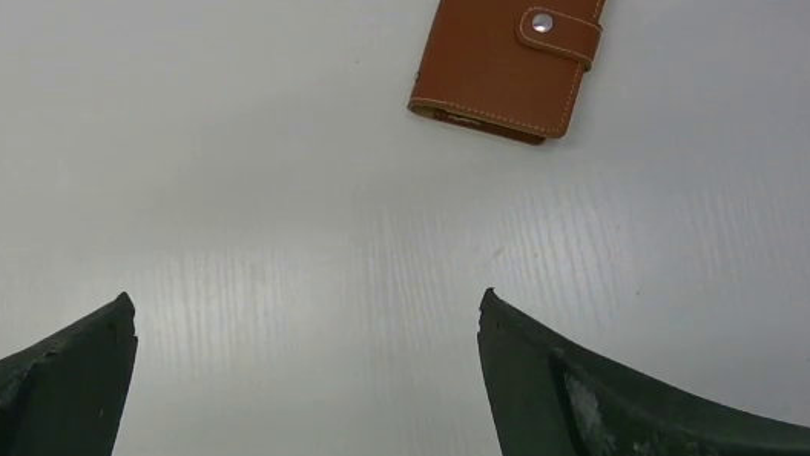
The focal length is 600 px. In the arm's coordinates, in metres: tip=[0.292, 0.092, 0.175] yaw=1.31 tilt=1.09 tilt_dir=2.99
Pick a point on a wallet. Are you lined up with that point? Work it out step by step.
Wallet: pixel (514, 37)
Spot straight below the gripper: (387, 339)
Offset right in the picture ≈ 0.070 m
Offset up in the picture ≈ 0.144 m
Picture right, in the arm's axes = (cos(yaw), sin(yaw)) = (cos(1.31), sin(1.31)) = (0.258, 0.966)
Picture up, in the arm's axes = (-sin(yaw), cos(yaw)) = (-0.966, 0.258)
Move = offset right · picture right + offset up · picture up = 0.070 · (0.258, 0.966) + 0.144 · (-0.966, 0.258) = (-0.121, 0.105) m
New position = tip + move = (0.292, 0.092) + (-0.121, 0.105) = (0.171, 0.197) m
Distance to move = √((-0.121)² + 0.105²) = 0.160 m
Lined up (within 0.02 m)? 0.160 ≥ 0.02, so no
